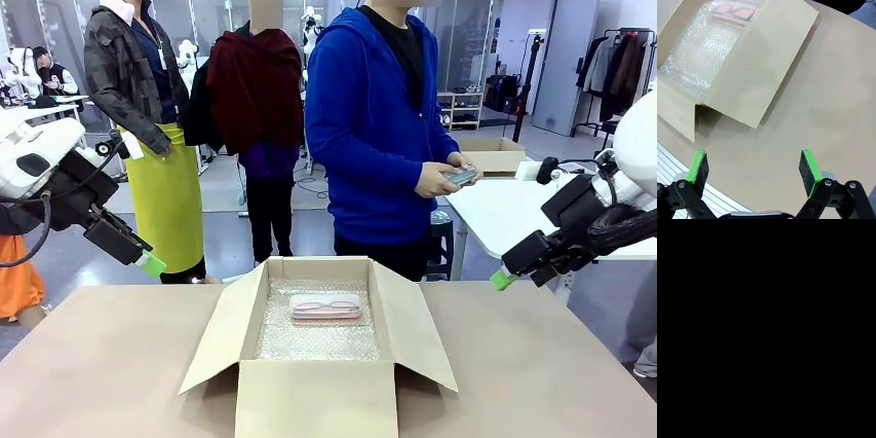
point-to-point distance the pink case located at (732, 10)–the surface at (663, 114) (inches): 14
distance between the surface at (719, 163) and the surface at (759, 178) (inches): 4
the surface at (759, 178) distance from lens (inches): 15
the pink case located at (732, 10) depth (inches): 16
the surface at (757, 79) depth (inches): 13
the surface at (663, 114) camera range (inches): 15
